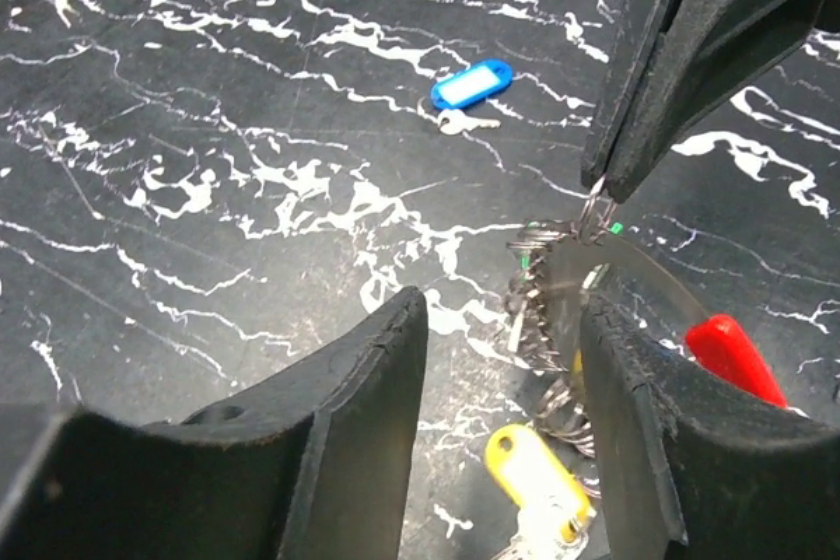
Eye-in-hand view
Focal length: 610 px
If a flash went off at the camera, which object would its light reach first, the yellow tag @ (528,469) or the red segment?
The red segment.
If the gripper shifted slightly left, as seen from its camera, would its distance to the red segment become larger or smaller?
Larger.
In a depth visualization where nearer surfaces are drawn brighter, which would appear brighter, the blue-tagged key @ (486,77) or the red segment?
The red segment.
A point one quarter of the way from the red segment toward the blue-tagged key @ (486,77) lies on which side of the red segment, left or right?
Left.
